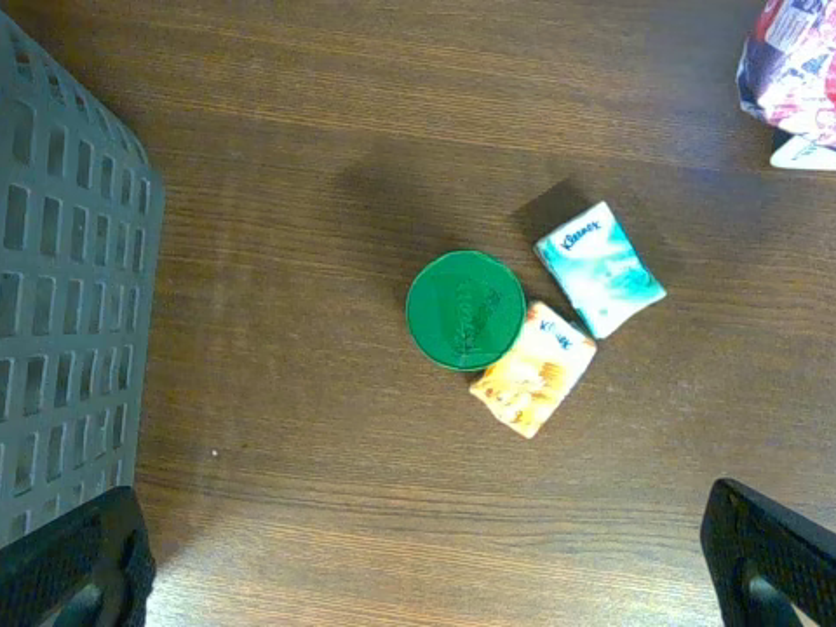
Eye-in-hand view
Input: Hand placement for shoving the teal packet at column 587, row 253 toward the gripper: right or left side of it, from the camera's view?
Output: Right
Input: Would turning the camera to the right make the grey basket at column 18, row 190 drift toward the edge of the frame?
Output: Yes
